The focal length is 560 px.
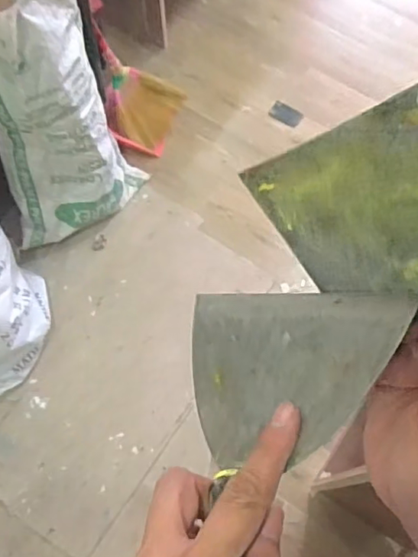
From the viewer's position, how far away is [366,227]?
257 millimetres

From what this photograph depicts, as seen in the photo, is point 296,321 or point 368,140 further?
point 296,321

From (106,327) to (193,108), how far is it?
86.1 centimetres

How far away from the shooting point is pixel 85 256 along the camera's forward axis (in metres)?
1.940

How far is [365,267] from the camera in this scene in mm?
267

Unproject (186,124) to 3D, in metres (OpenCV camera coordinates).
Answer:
(-0.078, -0.539, 2.100)

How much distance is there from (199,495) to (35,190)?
5.434 ft

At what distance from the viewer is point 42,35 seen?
1.464 meters

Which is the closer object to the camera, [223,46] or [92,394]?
[92,394]

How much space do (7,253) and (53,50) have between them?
0.545 meters

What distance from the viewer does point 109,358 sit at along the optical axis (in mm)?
1819

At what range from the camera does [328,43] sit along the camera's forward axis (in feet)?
7.479

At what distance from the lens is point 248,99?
212.3cm

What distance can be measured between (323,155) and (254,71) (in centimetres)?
205.7

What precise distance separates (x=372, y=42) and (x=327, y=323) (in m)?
2.283

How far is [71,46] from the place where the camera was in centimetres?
157.5

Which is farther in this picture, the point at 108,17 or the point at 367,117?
the point at 108,17

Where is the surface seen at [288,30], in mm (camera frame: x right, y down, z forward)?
(306, -939, 2303)

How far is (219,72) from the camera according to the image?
2209mm

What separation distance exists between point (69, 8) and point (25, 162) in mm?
429

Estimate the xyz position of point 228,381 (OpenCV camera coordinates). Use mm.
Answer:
(11, 59, 310)

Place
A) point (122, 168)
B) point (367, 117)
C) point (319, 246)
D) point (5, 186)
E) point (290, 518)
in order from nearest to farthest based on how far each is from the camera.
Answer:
1. point (367, 117)
2. point (319, 246)
3. point (290, 518)
4. point (5, 186)
5. point (122, 168)

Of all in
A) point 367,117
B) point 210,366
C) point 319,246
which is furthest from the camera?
point 210,366
